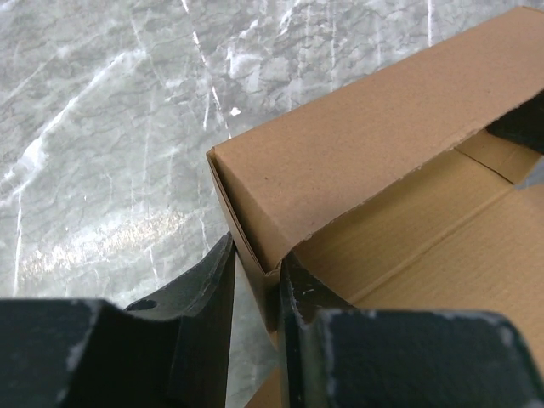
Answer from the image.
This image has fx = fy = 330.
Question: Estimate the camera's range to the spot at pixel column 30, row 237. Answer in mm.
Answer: 187

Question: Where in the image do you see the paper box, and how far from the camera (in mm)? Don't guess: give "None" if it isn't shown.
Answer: column 365, row 144, 126 millimeters

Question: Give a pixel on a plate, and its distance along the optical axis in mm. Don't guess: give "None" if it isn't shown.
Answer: None

